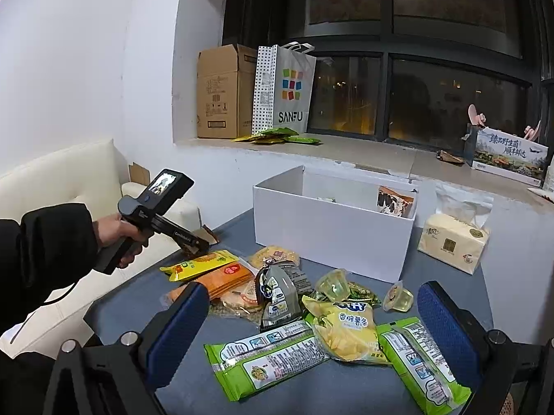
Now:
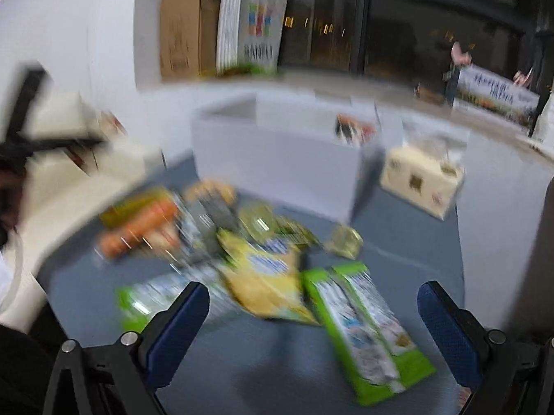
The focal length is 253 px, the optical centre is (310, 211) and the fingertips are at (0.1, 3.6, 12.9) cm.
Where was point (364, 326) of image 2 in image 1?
[425, 363]
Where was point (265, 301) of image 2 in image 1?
[353, 350]
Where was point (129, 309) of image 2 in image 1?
[222, 365]
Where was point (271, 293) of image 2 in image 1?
[358, 343]
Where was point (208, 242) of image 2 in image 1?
[291, 303]
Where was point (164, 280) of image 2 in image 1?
[256, 340]
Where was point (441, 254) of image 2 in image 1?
[474, 303]
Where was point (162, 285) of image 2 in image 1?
[255, 344]
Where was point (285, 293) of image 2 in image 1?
[368, 343]
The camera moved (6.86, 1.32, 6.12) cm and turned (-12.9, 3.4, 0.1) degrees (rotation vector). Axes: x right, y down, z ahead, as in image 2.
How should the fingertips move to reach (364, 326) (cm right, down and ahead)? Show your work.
Same point in image 1: (425, 363)
Lens distortion: too large to triangulate
Estimated depth: about 21.0 cm
Right of the camera: about 4.9 cm
Down from the camera: about 10.5 cm
From the fingertips = (right, down, depth) - fingertips = (4.9, 10.5, 21.0) - (0.1, 3.6, 12.9) = (4.8, 6.9, 8.1) cm
Between the fingers? no
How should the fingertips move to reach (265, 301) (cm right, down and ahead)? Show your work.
Same point in image 1: (353, 350)
Lens distortion: too large to triangulate
Estimated depth: about 19.8 cm
Right of the camera: about -3.7 cm
Down from the camera: about 7.5 cm
From the fingertips = (right, down, depth) - fingertips = (-3.7, 7.5, 19.8) - (0.1, 3.6, 12.9) = (-3.8, 3.9, 6.9) cm
Between the fingers? no
